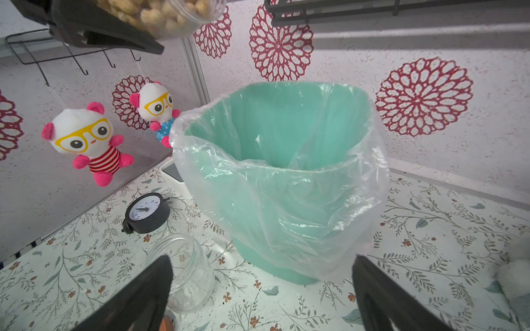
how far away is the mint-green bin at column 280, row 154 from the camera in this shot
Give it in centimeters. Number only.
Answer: 39.2
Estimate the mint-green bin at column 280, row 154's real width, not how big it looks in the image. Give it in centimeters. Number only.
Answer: 19.1
